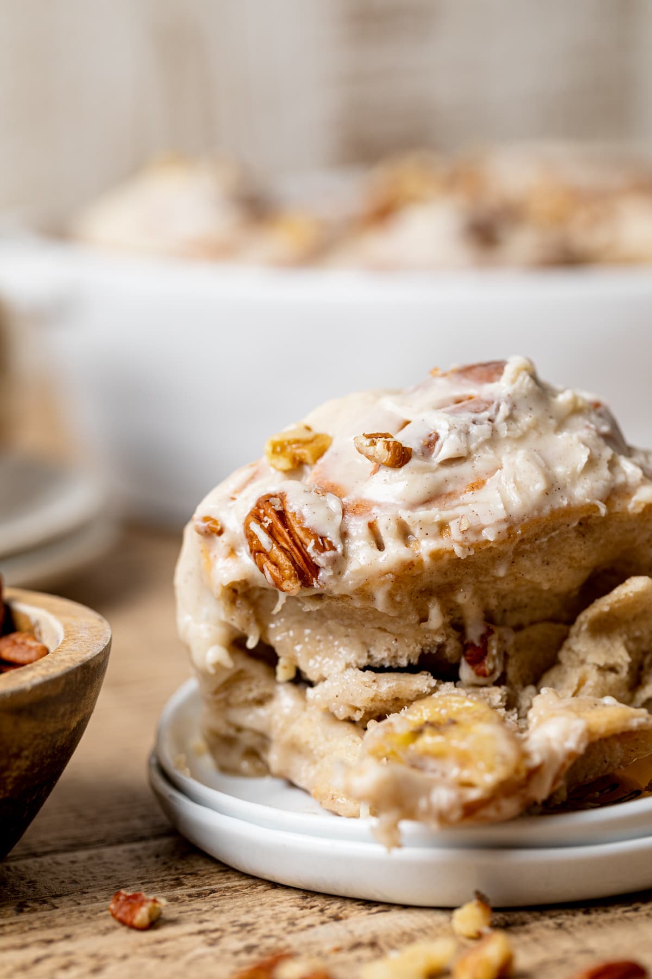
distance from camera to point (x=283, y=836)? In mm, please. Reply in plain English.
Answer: Point (x=283, y=836) lies at roughly 387 millimetres from the camera.
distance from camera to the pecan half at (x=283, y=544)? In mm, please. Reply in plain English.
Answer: The pecan half at (x=283, y=544) lies at roughly 399 millimetres from the camera.
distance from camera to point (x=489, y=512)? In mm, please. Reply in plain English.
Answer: Point (x=489, y=512) lies at roughly 396 millimetres from the camera.
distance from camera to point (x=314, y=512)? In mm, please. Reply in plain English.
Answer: Point (x=314, y=512) lies at roughly 404 millimetres from the camera.
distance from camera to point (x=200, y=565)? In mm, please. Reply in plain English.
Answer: Point (x=200, y=565) lies at roughly 427 millimetres from the camera.
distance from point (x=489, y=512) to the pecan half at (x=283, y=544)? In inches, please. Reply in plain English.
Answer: The estimated distance from the pecan half at (x=283, y=544) to point (x=489, y=512) is 1.8 inches.
